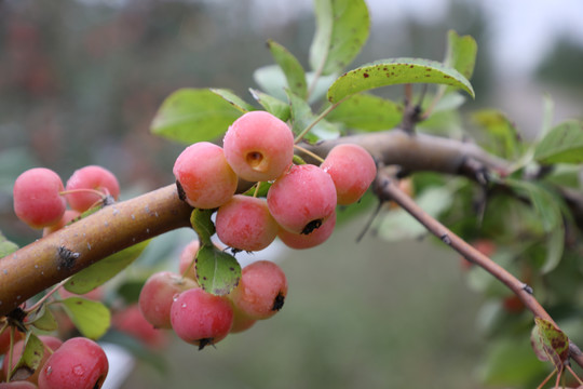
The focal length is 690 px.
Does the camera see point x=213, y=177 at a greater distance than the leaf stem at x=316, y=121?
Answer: no
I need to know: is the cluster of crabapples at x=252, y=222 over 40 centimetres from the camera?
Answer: no
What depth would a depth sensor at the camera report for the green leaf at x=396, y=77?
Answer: 26.7 centimetres
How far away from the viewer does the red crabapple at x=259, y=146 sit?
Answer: 24.0 centimetres
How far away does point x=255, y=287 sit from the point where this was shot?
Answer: 26.6 centimetres
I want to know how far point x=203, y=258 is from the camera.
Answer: 26.3 centimetres
